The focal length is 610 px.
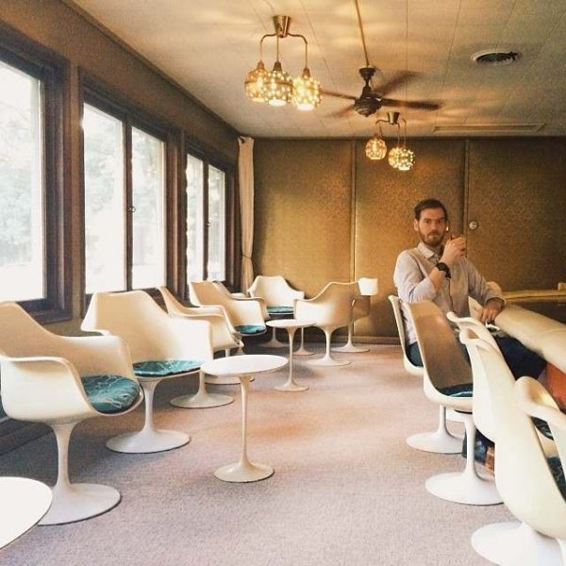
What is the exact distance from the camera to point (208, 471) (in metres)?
3.28

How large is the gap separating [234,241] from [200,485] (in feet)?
18.2

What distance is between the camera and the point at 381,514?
273cm

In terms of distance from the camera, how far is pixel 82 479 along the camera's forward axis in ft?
10.3

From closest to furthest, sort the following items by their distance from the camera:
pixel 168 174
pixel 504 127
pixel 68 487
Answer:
pixel 68 487 → pixel 168 174 → pixel 504 127

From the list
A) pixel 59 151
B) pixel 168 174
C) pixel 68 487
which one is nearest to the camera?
pixel 68 487

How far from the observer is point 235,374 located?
10.1 ft

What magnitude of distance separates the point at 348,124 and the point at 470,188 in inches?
78.1

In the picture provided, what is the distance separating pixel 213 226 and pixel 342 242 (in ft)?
6.00

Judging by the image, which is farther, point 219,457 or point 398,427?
point 398,427

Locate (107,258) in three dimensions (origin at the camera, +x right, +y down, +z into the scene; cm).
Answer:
(-146, -20, 505)

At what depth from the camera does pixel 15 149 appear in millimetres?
3857

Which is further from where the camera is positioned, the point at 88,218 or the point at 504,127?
the point at 504,127

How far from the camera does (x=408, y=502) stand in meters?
2.87

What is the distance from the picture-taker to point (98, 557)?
7.60 ft

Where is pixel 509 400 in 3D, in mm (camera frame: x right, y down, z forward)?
(612, 317, 1644)

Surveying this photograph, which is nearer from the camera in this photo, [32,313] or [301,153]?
[32,313]

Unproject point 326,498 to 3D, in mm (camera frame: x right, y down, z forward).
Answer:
(210, 1030, 2912)

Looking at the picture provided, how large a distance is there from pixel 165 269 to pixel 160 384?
1.15 meters

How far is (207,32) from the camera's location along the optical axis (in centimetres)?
453

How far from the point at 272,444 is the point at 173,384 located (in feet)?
6.96

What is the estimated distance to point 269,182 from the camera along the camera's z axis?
859 centimetres

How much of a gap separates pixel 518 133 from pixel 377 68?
136 inches
